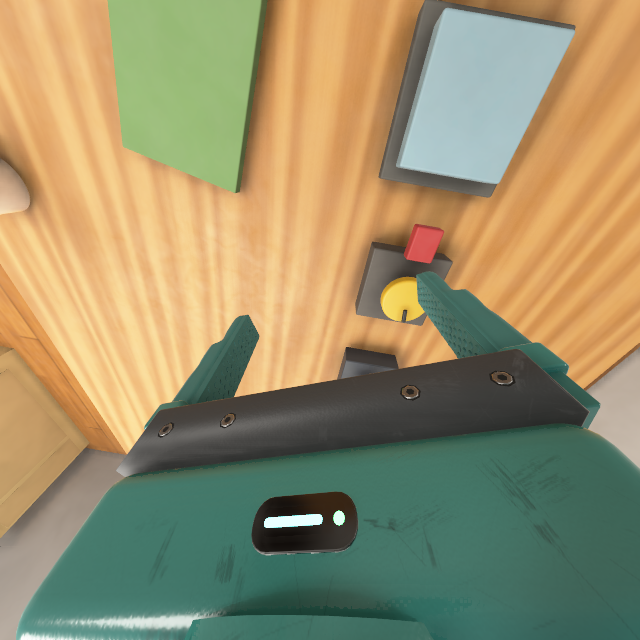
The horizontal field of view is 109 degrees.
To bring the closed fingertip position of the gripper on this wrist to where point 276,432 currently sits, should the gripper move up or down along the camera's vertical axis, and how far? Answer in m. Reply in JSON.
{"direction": "down", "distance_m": 0.036}

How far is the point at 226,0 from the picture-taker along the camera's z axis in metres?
0.235

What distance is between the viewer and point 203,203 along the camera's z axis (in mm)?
362

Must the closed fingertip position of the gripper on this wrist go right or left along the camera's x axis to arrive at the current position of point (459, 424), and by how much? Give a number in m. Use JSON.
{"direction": "right", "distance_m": 0.022}

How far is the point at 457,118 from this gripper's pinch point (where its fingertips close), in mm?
263

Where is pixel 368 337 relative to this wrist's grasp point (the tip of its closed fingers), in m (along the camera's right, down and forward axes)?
(0.094, 0.045, 0.324)

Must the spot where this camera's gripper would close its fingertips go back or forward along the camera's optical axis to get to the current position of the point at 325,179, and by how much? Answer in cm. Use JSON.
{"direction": "forward", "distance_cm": 17.6}

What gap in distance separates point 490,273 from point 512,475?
1.440 ft

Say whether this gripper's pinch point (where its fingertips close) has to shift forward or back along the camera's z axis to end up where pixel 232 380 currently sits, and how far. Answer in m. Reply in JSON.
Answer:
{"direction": "back", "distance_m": 0.030}

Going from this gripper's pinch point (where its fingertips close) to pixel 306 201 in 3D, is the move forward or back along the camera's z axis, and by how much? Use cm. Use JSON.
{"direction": "forward", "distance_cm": 19.4}

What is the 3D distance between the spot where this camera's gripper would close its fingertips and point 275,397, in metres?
0.093

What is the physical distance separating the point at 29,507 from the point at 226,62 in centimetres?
385.2

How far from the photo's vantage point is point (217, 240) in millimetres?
392

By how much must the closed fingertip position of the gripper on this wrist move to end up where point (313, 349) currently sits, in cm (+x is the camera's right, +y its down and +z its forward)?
(-2.2, 7.4, 35.6)

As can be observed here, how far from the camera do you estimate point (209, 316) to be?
1.588ft

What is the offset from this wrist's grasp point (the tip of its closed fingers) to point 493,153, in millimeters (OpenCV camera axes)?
(186, -177, 101)

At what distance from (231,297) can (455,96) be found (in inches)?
16.75

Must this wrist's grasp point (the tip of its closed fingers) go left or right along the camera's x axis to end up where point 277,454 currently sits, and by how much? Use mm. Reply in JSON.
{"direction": "left", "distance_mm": 17}

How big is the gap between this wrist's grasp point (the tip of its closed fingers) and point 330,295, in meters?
0.281

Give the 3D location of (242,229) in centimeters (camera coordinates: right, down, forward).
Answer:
(-12.9, -15.0, 37.8)
